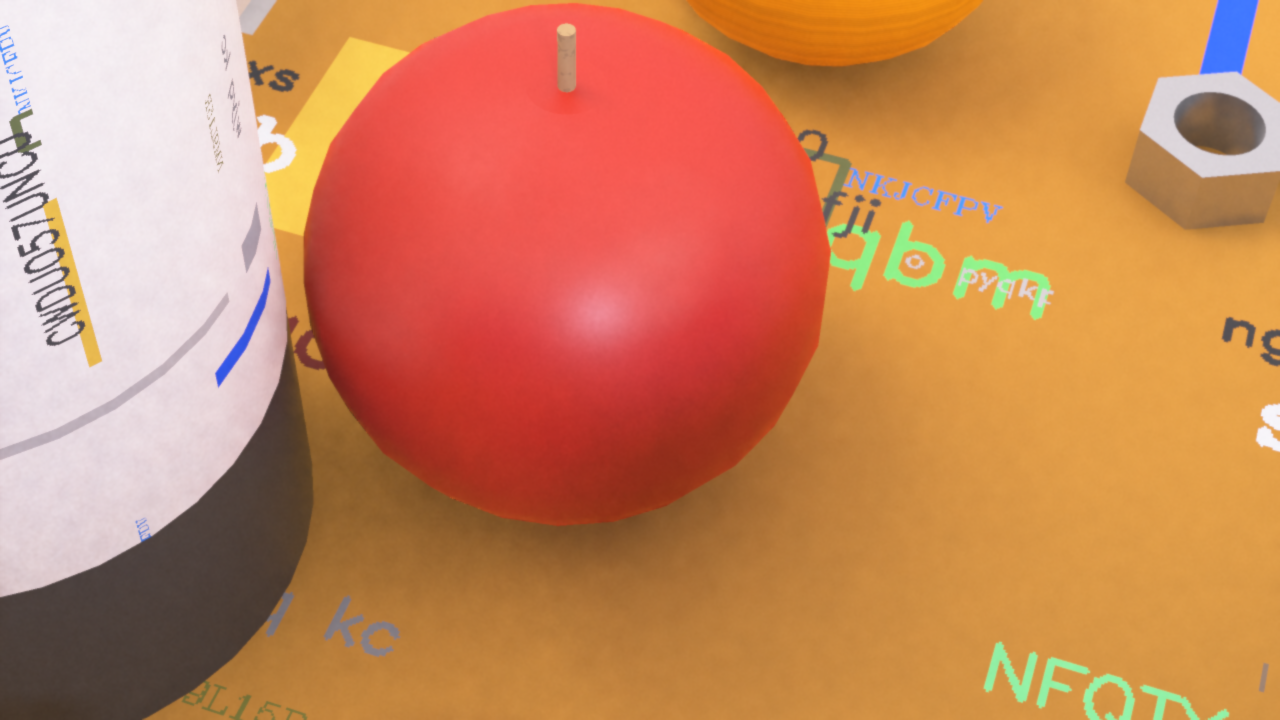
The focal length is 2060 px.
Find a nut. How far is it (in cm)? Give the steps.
Pixel: (1197, 173)
Edges: (1202, 74), (1202, 227)
Apparent span = 227 − 74 = 153 px
Physical span ≈ 2.9 cm
Distance = focal length × physical span ÷ apparent span = 2060 × 2.9 ÷ 153 = 39.0 cm
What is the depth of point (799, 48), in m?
0.371
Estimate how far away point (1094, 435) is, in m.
0.340
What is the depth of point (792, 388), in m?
0.301
